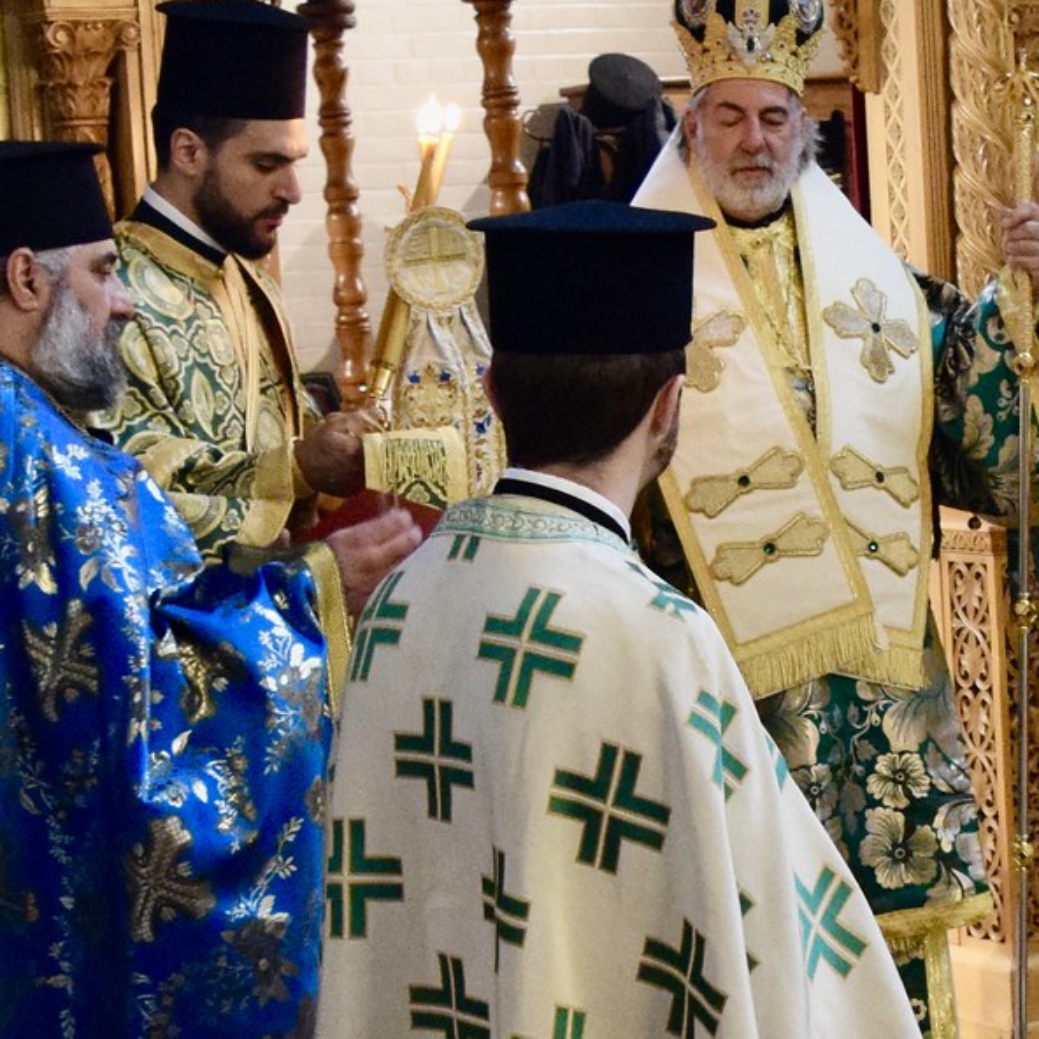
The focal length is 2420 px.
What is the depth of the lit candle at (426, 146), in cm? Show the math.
Endpoints: (430, 95), (422, 208)
Real size ~ 24.2 cm
Apparent size = sqrt((430 - 422)**2 + (208 - 95)**2) = 113 px
Distance = focal length * real size / apparent size = 2420 * 24.2 / 113 = 518.3 cm
